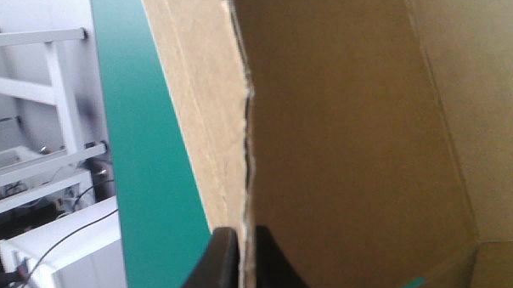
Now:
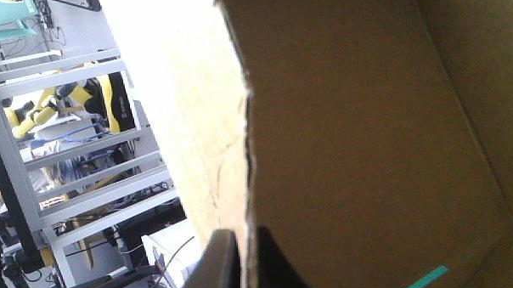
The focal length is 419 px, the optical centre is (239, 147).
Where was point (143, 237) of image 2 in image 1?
[0, 242]
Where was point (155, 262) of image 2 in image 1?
[15, 268]
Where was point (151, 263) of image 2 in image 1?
[10, 270]
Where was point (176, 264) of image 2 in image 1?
[44, 268]
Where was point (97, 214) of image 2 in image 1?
out of view
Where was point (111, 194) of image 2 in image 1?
out of view
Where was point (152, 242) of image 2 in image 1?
[11, 247]
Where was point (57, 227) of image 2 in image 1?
out of view
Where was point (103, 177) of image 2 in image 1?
out of view
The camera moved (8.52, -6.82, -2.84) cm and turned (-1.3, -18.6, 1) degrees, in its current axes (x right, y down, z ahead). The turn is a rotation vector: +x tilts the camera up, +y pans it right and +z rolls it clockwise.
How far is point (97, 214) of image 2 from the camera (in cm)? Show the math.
Same point in image 1: out of view, so can't triangulate
Depth ≈ 207.6 cm
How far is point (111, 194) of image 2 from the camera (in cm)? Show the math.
Same point in image 1: out of view, so can't triangulate
Depth ≈ 191.7 cm
